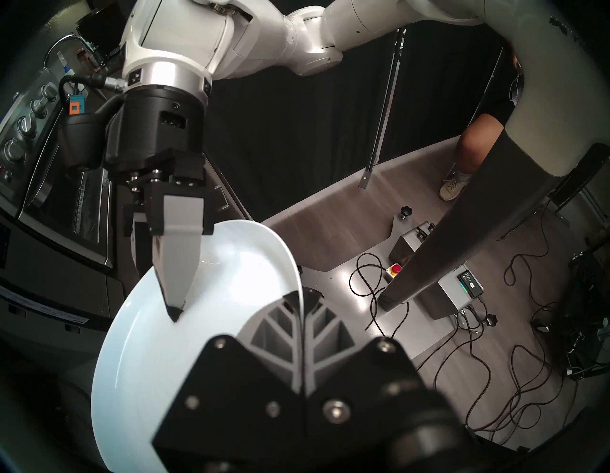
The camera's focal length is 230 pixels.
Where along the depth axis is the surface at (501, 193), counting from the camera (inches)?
~11.1 inches
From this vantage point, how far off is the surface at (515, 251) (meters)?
~1.233 meters
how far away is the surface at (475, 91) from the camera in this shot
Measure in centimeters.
~124.1 centimeters
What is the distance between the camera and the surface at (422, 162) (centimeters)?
~156.2 centimeters
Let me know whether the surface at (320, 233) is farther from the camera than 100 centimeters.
yep
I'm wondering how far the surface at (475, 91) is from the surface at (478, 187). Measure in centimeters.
~149.6 centimeters
